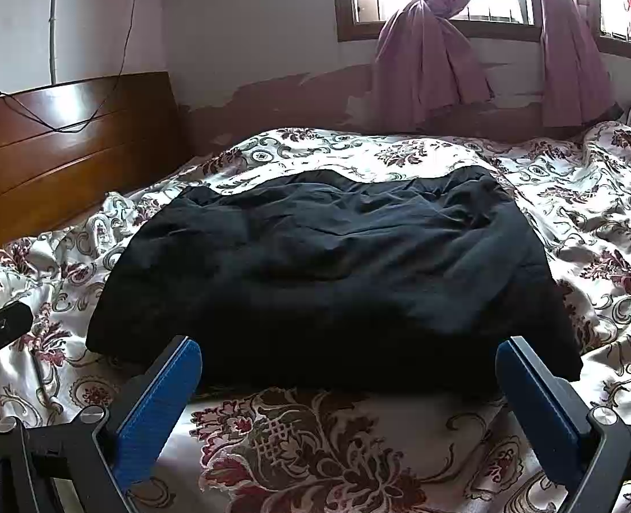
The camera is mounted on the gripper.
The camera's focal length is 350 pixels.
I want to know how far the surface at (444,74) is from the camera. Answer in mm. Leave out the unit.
1279
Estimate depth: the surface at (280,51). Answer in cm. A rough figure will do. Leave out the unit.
154
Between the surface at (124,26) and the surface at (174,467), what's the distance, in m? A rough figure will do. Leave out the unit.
1.93
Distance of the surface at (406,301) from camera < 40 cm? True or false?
true
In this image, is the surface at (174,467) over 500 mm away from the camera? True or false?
false
